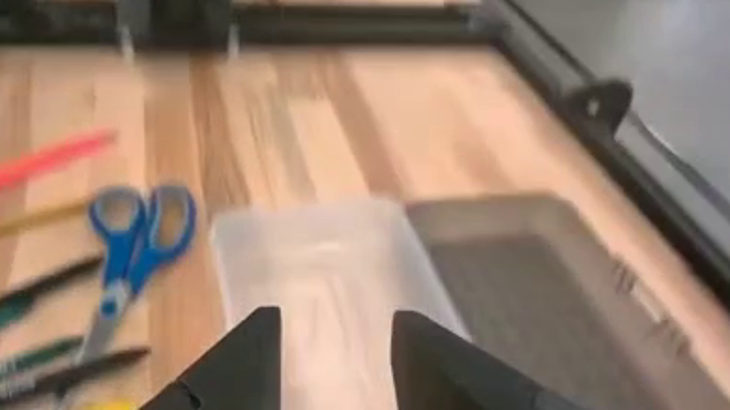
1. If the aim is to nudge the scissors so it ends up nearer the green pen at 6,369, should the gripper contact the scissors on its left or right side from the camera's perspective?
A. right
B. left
A.
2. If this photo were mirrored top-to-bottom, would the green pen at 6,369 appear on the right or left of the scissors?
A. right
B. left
B.
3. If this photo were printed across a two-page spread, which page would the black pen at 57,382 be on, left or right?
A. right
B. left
B.
